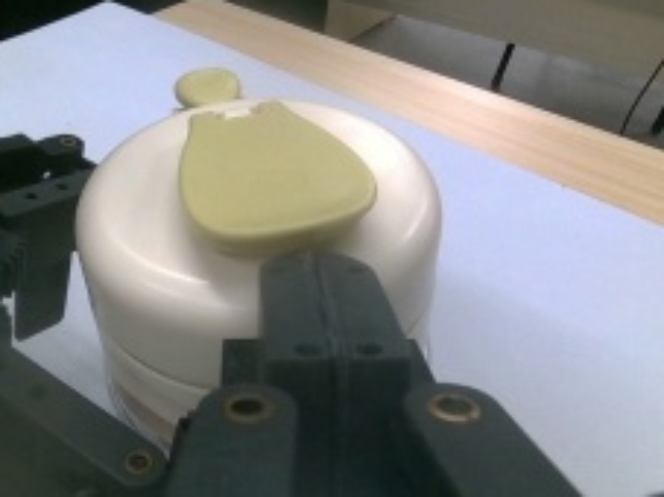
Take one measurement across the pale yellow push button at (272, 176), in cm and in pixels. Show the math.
True size ≈ 3.2 cm
Edge pixels: (179, 176), (372, 176)
Size in pixels = 372 - 179 = 193 px
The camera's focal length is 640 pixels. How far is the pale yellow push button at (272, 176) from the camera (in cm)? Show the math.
Distance from the camera = focal length * true size / size in pixels = 640 * 3.2 / 193 = 10.6 cm
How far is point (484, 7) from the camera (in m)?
1.385
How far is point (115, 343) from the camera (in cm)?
11.3
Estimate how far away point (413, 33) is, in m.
2.041
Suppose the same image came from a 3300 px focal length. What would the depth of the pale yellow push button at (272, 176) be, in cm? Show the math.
Distance from the camera = focal length * true size / size in pixels = 3300 * 3.2 / 193 = 54.7 cm
